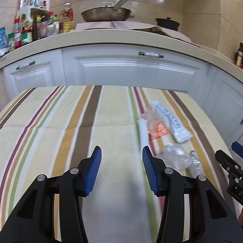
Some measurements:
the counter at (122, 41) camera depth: 38.3 cm
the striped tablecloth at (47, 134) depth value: 22.4 cm
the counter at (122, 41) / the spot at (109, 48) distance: 6.5 cm
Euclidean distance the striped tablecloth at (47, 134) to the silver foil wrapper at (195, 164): 31.4 cm
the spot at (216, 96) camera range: 49.9 cm
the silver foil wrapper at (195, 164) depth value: 16.9 cm
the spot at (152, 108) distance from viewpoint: 24.5 cm
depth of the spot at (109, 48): 41.1 cm
